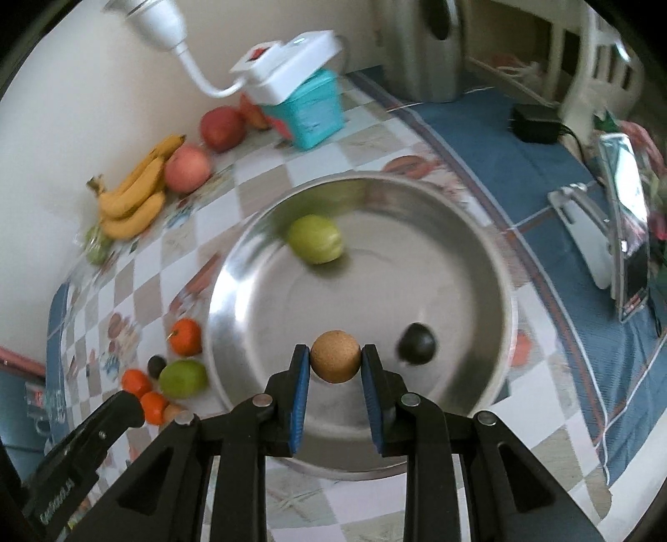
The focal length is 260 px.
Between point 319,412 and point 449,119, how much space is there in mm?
359

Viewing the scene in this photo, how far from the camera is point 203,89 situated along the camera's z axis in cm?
14.6

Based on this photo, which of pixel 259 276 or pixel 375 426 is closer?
pixel 375 426

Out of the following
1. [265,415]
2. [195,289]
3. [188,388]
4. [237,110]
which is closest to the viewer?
[265,415]

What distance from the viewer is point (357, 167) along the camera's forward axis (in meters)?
0.255

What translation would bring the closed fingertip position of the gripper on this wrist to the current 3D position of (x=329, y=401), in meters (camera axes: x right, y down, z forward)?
(-0.004, 0.051, 0.053)

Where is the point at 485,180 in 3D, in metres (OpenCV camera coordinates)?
(0.155, -0.108, 0.210)

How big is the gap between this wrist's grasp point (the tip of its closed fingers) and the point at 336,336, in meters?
0.016

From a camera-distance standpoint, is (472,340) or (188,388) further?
(188,388)

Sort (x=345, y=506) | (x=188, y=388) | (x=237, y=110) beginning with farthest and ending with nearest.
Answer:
1. (x=237, y=110)
2. (x=188, y=388)
3. (x=345, y=506)

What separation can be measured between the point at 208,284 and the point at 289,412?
218 millimetres

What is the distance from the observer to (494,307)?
150 millimetres

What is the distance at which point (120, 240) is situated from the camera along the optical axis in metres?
0.363

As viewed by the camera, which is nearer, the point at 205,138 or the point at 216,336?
the point at 216,336

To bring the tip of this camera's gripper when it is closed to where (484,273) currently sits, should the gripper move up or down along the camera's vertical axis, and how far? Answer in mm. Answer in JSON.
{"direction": "up", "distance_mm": 46}

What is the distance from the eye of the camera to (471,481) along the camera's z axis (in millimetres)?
51

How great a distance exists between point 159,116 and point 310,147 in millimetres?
307

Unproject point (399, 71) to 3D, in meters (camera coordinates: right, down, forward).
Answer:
(0.096, -0.310, 0.262)

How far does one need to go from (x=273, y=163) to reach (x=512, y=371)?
0.336 meters

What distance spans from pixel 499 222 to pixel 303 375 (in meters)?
0.213

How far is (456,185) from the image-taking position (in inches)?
8.50

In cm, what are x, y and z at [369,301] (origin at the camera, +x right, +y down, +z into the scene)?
(3.0, 1.2, 20.2)

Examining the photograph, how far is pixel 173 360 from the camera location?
23.3 cm

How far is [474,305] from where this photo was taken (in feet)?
0.555

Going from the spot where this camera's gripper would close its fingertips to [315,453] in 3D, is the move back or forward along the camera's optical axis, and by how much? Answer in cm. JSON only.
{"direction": "forward", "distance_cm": 2.1}

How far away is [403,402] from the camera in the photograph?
0.252 feet

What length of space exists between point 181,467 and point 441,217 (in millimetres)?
214
